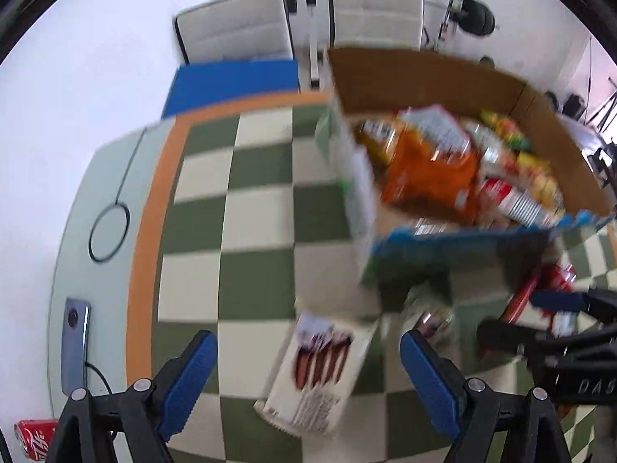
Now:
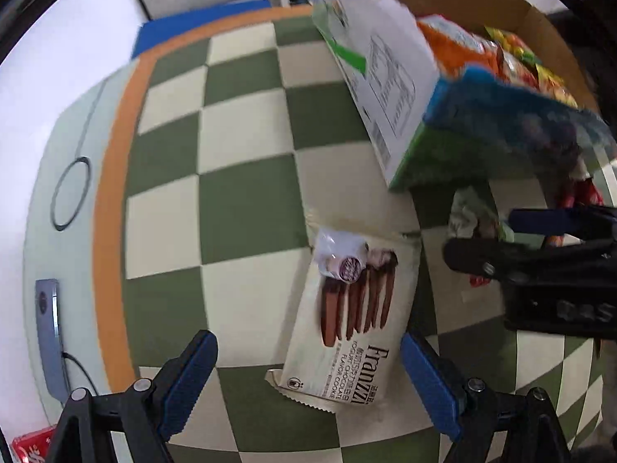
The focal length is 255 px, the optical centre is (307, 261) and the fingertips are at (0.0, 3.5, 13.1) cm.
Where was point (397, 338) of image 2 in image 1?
[347, 390]
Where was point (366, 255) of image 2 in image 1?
[331, 334]
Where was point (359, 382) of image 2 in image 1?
[317, 417]
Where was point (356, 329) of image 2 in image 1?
[319, 381]
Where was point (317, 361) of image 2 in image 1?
[290, 399]
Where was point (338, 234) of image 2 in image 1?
[314, 317]
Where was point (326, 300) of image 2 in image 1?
[300, 359]
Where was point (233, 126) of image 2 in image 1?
[250, 214]
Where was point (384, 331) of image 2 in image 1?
[338, 385]
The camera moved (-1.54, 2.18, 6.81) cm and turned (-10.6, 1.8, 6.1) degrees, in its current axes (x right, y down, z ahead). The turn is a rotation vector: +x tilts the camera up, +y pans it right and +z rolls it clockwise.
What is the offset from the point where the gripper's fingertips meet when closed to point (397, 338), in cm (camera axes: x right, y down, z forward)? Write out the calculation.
Match in image 1: (347, 390)
Lens distortion: large, but it mostly cancels out here
Corrected for the turn = (347, 390) rotated by (10.6, -1.8, -6.1) degrees = (346, 331)
Disparity in x = 346 − 397 = -51 px
Pixels from centre = 346 − 307 = 39 px
Depth = (focal length × move right − pixels from centre × move ahead) / disparity = (255 × (-1.54) − 39 × 6.81) / (-51) = (-392.7 − 265.59) / (-51) = -658.29 / (-51) = 12.9 cm
Right of the camera ≈ 4.9 cm
Down from the camera ≈ 4.2 cm
Offset = (right, down, depth) − fingertips = (4.9, 4.2, 12.9) − (0.0, 3.5, 13.1) = (4.9, 0.7, -0.2) cm
Between the fingers? maybe
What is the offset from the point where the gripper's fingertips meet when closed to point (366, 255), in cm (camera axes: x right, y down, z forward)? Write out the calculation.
Match in image 1: (331, 334)
Lens distortion: small
Corrected for the turn = (331, 334) rotated by (10.6, -1.8, -6.1) degrees = (327, 283)
Disparity in x = 327 − 366 = -39 px
Pixels from centre = 327 − 307 = 20 px
Depth = (focal length × move right − pixels from centre × move ahead) / disparity = (255 × (-1.54) − 20 × 6.81) / (-39) = (-392.7 − 136.2) / (-39) = -528.9 / (-39) = 13.6 cm
Right of the camera = (x − centre x) × depth / focal length = (366 − 307) × 13.6 / 255 = 3.1 cm
Down from the camera = (y − centre y) × depth / focal length = (255 − 261) × 13.6 / 255 = -0.3 cm
Offset = (right, down, depth) − fingertips = (3.1, -0.3, 13.6) − (0.0, 3.5, 13.1) = (3.1, -3.8, 0.5) cm
Between the fingers? no
